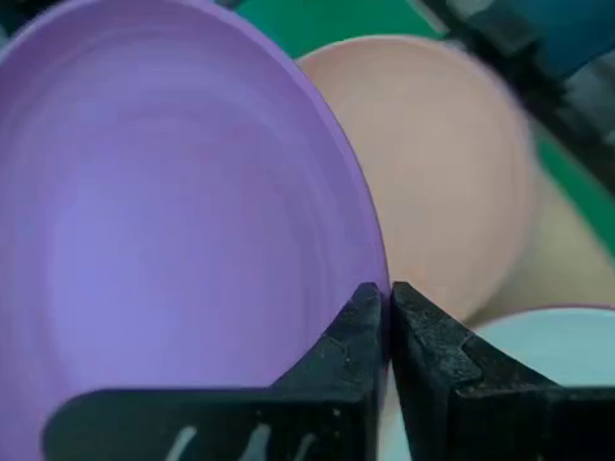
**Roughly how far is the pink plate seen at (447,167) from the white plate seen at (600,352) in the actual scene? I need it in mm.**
128 mm

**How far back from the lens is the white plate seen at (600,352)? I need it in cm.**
17.5 cm

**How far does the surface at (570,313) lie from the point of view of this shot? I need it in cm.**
17.6 cm

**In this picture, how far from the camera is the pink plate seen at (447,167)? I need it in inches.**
9.7 in

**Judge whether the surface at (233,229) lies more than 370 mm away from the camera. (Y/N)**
N

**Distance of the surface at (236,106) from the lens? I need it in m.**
0.137 m

